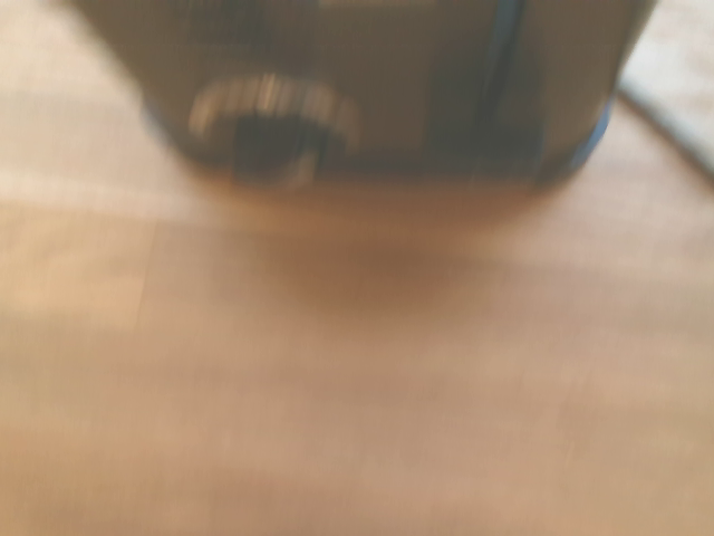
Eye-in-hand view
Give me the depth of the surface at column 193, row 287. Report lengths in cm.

27.2 centimetres

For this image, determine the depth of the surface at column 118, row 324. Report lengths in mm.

268 millimetres

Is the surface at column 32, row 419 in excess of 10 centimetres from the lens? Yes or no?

yes

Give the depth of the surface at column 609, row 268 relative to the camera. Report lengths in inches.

10.5 inches

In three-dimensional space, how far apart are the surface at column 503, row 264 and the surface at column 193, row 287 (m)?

0.125 metres

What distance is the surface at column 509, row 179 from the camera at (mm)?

266 millimetres

